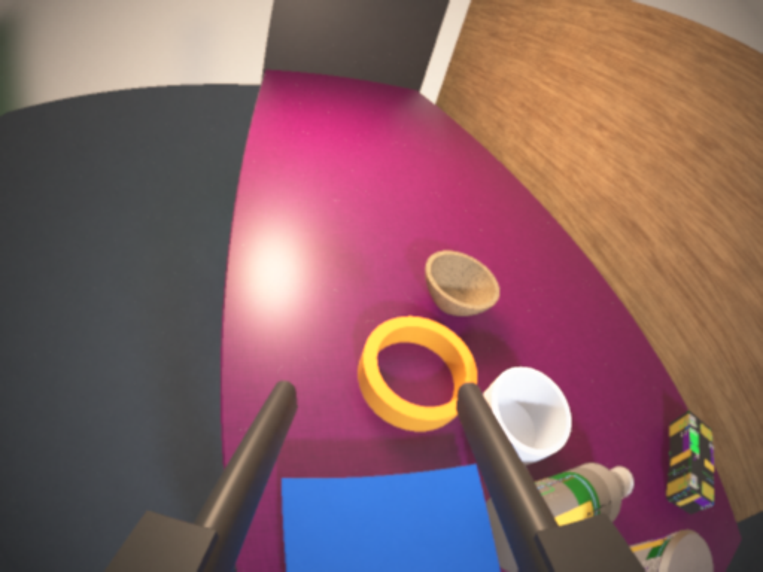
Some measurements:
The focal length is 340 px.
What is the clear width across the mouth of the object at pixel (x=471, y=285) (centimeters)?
7
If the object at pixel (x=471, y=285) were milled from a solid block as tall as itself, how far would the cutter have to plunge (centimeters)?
3
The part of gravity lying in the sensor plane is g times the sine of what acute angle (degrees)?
46
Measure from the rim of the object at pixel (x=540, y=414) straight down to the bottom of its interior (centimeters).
4
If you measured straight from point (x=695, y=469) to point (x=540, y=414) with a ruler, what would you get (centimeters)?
23
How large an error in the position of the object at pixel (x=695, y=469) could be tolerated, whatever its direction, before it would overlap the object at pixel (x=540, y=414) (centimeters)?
20
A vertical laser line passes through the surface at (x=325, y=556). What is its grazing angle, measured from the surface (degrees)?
90
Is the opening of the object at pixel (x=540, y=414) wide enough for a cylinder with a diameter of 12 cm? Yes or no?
no
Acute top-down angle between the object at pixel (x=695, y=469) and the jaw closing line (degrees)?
56
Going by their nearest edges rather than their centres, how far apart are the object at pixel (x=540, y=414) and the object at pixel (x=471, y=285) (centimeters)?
7
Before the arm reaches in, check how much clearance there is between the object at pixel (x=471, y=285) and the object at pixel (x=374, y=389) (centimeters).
2
